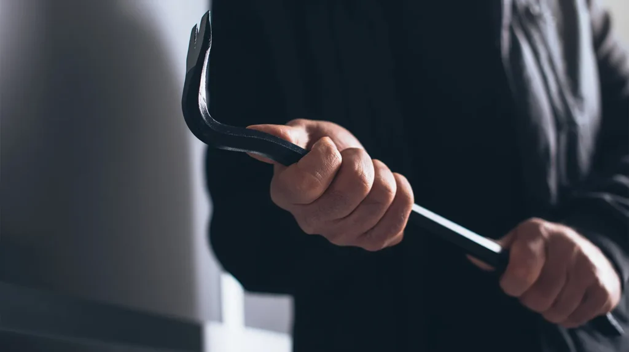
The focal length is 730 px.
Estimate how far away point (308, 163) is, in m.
0.533
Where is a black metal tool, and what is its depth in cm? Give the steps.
Position in the image: (295, 153)
Opposite edges: (185, 83), (622, 332)
Apparent size = √((622 − 185)² + (332 − 83)²) = 503 px
Physical size ≈ 35.0 cm
Depth = focal length × physical size ÷ apparent size = 730 × 35.0 ÷ 503 = 50.8 cm
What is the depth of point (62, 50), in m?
0.685
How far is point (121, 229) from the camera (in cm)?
76.0
